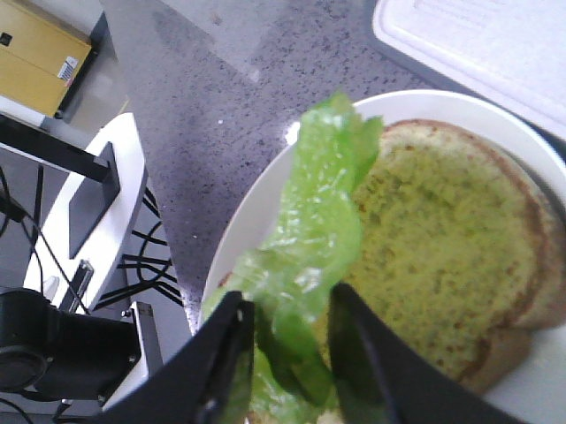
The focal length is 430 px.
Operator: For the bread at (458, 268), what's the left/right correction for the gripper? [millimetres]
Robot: Right by 54 millimetres
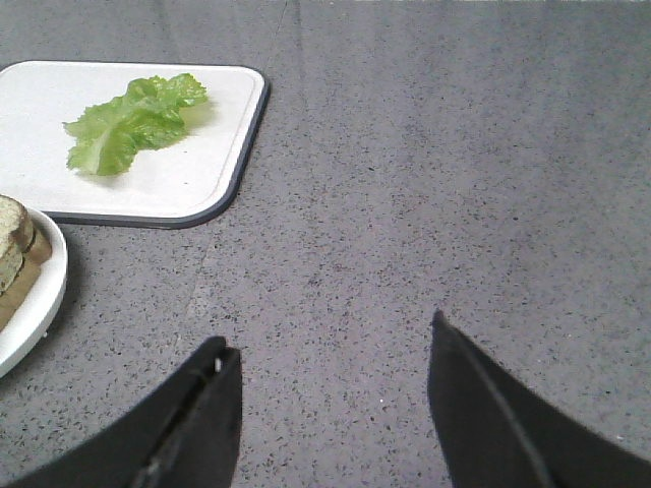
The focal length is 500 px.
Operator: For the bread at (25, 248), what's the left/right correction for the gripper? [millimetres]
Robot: Left by 208 millimetres
